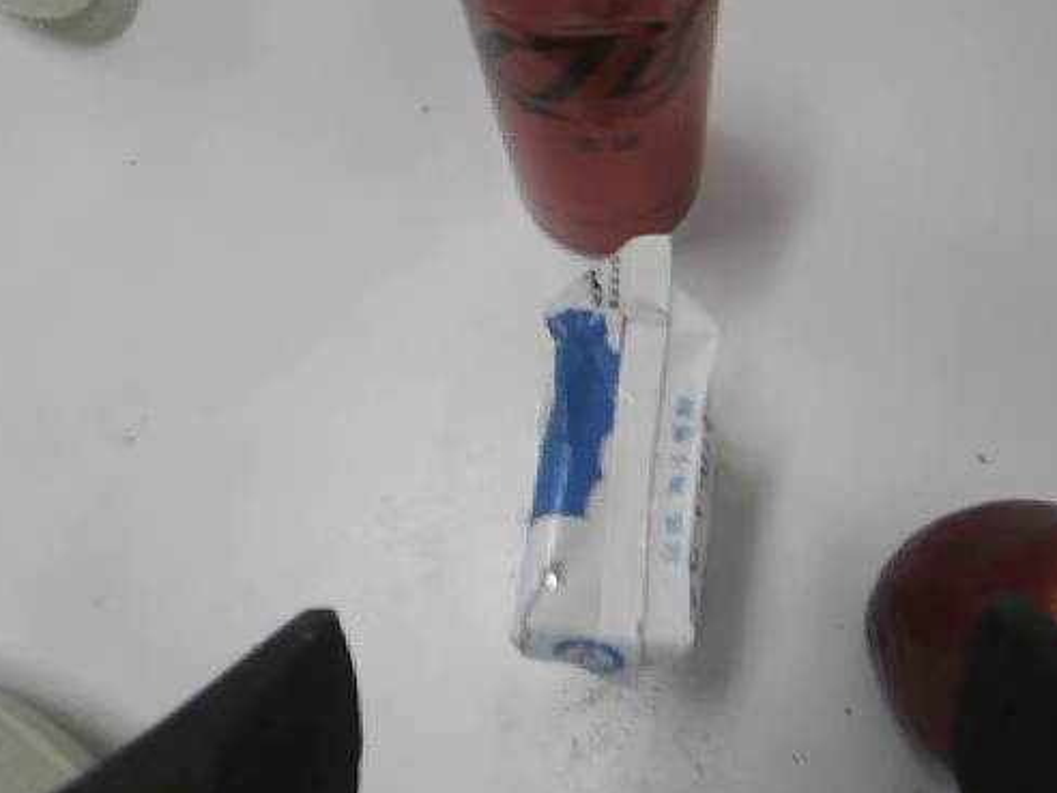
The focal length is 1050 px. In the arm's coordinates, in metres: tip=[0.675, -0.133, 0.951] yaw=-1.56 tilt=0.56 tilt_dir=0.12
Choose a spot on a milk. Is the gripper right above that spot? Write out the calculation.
Milk: pixel (619, 495)
Going straight down, the gripper lands at: (695, 647)
Offset right in the picture ≈ -0.010 m
Offset up in the picture ≈ 0.028 m
Picture right, in the arm's axes = (cos(yaw), sin(yaw)) = (cos(-1.56), sin(-1.56)) = (0.011, -1.000)
Picture up, in the arm's axes = (-sin(yaw), cos(yaw)) = (1.000, 0.011)
Move = offset right × picture right + offset up × picture up = -0.010 × (0.011, -1.000) + 0.028 × (1.000, 0.011) = (0.028, 0.010) m
New position = tip + move = (0.675, -0.133) + (0.028, 0.010) = (0.703, -0.123) m
Length of the move = √(0.028² + 0.010²) = 0.030 m
Lined up (within 0.02 m)? 0.030 ≥ 0.02, so no
